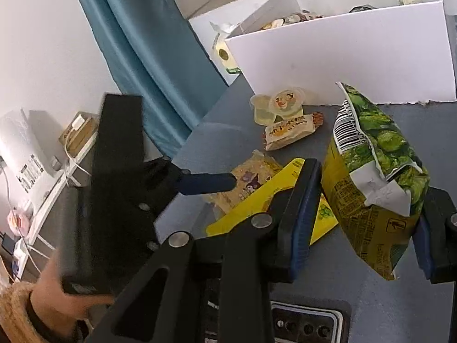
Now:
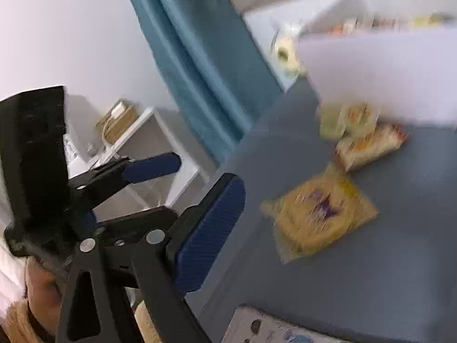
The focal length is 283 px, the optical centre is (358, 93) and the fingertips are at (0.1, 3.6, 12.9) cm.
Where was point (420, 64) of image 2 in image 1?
[332, 50]
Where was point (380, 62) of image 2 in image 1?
[300, 52]
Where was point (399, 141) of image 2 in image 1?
[317, 122]
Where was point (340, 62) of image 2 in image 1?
[266, 55]
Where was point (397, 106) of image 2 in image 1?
[321, 92]
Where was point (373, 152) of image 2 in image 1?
[291, 134]
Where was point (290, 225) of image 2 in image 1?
[227, 204]
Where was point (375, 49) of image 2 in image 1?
[295, 41]
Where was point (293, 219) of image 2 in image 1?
[229, 199]
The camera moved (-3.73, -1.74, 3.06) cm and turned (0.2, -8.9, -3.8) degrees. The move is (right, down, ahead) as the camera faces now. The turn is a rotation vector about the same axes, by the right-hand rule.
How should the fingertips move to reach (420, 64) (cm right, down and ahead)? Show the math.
In image 1: (332, 50)
Lens distortion: small
Corrected for the turn = (332, 50) rotated by (-0.2, 8.9, 3.8) degrees = (379, 51)
Shift in x = 379 − 420 = -41 px
Pixels from centre = 379 − 358 = 21 px
Depth = (focal length × move right − pixels from centre × move ahead) ÷ shift = (283 × (-3.73) − 21 × 3.06) ÷ (-41) = (-1055.59 − 64.26) ÷ (-41) = -1119.85 ÷ (-41) = 27.3 cm
Right of the camera = (x − centre x) × depth ÷ focal length = (420 − 358) × 27.3 ÷ 283 = 6.0 cm
Down from the camera = (y − centre y) × depth ÷ focal length = (64 − 93) × 27.3 ÷ 283 = -2.8 cm
Offset = (right, down, depth) − fingertips = (6.0, -2.8, 27.3) − (0.1, 3.6, 12.9) = (5.9, -6.4, 14.4) cm
Between the fingers? no
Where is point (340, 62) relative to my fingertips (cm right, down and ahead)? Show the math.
In image 1: (266, 55)
Lens distortion: too large to triangulate
Estimated depth ≈ 31.5 cm
Right of the camera = (x − centre x) × depth ÷ focal length = (340 − 358) × 31.5 ÷ 283 = -2.0 cm
Down from the camera = (y − centre y) × depth ÷ focal length = (62 − 93) × 31.5 ÷ 283 = -3.5 cm
Offset = (right, down, depth) − fingertips = (-2.0, -3.5, 31.5) − (0.1, 3.6, 12.9) = (-2.1, -7.1, 18.6) cm
Between the fingers? no
